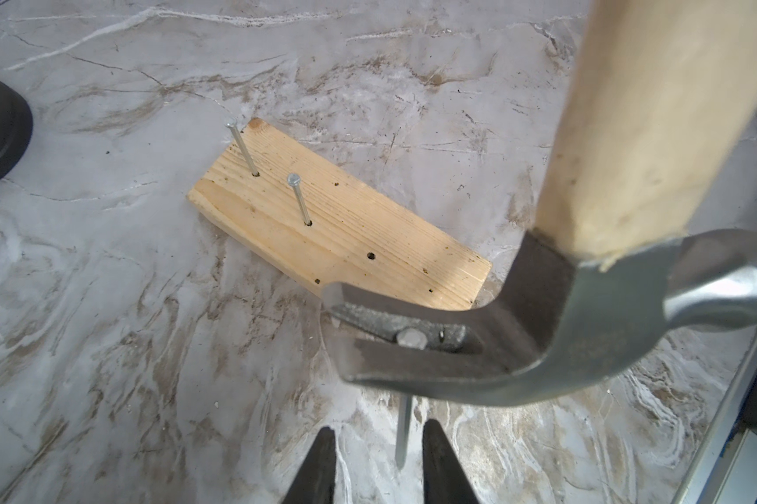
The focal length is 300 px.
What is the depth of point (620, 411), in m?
0.209
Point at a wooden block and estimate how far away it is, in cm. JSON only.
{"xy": [369, 245], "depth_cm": 19.5}
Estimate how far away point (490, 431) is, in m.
0.203
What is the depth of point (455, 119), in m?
0.271
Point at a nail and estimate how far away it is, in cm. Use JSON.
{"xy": [231, 125], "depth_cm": 20.8}
